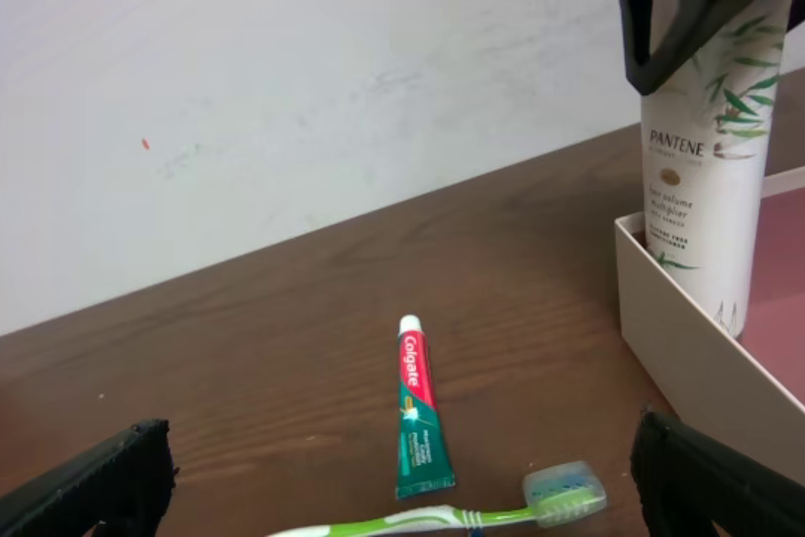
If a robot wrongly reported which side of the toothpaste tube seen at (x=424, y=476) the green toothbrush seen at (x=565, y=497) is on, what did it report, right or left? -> left
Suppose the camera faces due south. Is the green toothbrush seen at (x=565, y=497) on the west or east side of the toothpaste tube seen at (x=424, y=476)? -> west
